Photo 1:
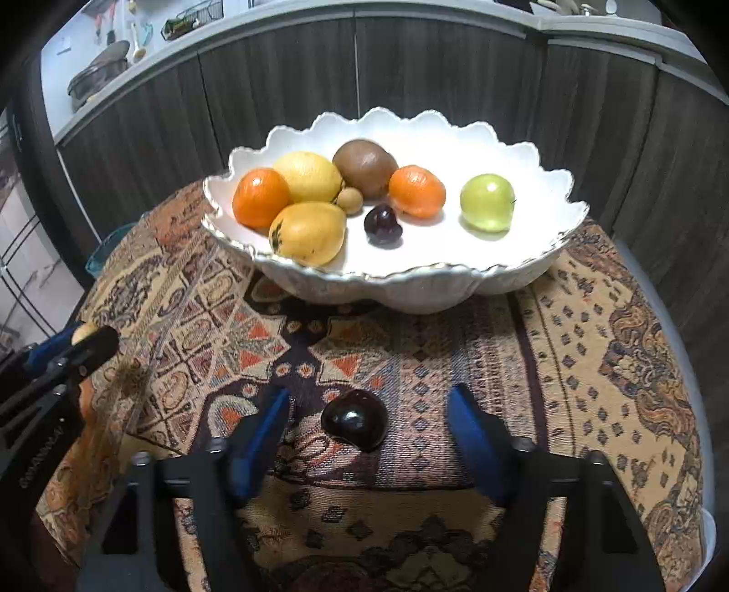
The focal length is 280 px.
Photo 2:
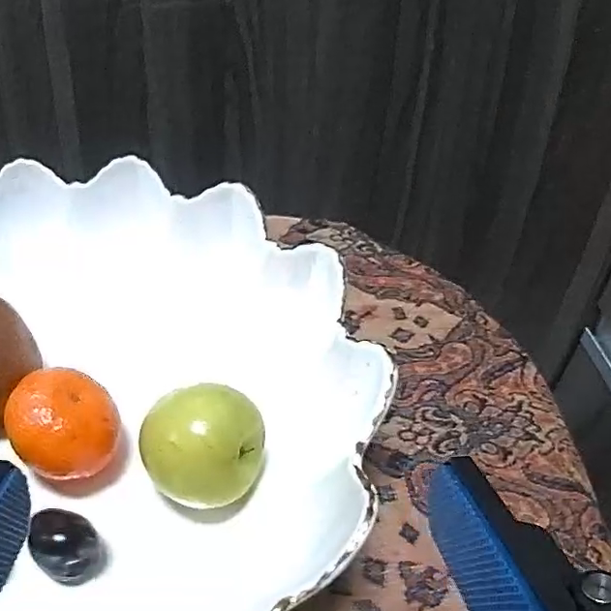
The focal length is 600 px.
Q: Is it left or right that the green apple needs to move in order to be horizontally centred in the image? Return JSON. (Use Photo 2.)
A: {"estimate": "right"}
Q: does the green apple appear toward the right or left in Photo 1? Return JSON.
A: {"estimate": "right"}
